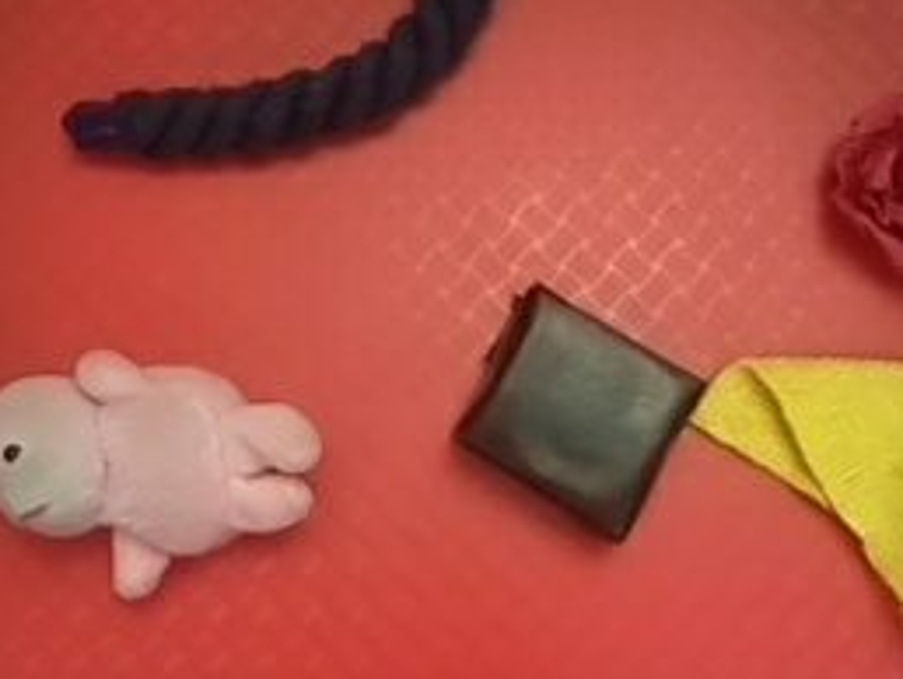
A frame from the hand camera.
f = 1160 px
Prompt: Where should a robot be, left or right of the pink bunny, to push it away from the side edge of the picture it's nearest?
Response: left

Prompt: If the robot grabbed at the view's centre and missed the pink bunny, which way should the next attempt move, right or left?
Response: left

